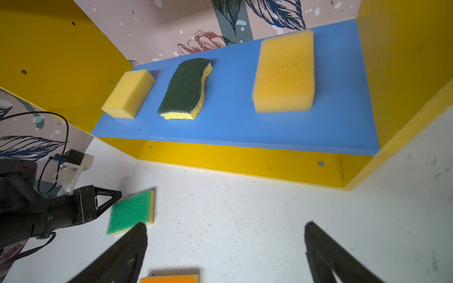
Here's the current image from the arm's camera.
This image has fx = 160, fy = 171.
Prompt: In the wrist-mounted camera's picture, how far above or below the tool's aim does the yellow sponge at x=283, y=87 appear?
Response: Approximately 53 millimeters up.

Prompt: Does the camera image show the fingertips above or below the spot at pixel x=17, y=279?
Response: In the camera image, the fingertips are above the spot at pixel x=17, y=279.

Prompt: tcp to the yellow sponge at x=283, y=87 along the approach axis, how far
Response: 130 millimeters ahead.

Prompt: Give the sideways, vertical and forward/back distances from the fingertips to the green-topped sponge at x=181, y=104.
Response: 65 millimeters left, 21 millimeters up and 179 millimeters forward in the hand's frame.

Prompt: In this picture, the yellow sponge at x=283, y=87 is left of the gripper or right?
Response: My answer: right.

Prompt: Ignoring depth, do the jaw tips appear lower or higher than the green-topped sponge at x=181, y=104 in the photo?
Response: The jaw tips are lower in the photo.

